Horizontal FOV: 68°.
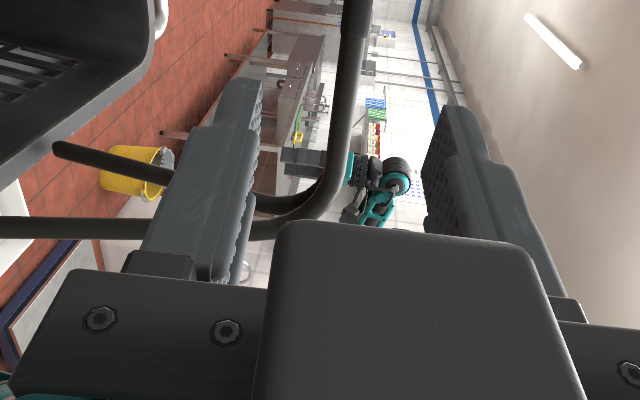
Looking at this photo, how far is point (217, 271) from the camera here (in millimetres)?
91

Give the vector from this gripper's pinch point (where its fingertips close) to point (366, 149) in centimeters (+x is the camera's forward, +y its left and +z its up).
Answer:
(406.1, -40.2, 42.2)

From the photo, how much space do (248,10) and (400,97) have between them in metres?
2.117

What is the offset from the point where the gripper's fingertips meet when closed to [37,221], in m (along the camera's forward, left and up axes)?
(0.059, 0.136, -0.033)

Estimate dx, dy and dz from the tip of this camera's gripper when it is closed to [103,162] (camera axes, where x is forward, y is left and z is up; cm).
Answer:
(11.3, 13.1, -0.2)

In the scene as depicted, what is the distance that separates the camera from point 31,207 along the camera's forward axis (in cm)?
201.9

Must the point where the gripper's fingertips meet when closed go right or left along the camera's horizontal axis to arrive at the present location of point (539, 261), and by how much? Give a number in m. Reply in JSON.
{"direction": "right", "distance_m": 0.038}

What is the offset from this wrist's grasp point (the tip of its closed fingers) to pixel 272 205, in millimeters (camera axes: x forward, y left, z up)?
(92, 33, -26)

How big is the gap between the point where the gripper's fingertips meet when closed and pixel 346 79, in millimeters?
44

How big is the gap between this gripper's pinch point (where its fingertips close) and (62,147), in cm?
19.6

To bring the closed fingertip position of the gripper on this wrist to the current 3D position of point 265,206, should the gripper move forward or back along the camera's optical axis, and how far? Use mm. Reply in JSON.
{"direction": "forward", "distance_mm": 94}

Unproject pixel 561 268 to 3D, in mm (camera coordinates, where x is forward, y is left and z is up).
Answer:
(3123, -1577, -447)

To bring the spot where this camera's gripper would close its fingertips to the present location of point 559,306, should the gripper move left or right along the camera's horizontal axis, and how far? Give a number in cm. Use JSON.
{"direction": "right", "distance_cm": 3.7}

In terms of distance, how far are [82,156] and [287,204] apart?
124 millimetres

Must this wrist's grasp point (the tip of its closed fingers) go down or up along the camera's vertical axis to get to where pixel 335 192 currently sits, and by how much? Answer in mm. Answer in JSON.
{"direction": "down", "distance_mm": 20}

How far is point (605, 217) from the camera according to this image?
2706 millimetres

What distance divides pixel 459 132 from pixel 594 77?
3453 mm

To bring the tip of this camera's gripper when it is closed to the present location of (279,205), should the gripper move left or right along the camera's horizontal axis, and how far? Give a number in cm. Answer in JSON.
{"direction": "left", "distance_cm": 3.0}

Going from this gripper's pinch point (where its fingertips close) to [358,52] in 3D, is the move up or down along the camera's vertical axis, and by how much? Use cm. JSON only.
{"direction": "up", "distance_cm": 3.5}

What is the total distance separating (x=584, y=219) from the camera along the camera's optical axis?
115.16 inches
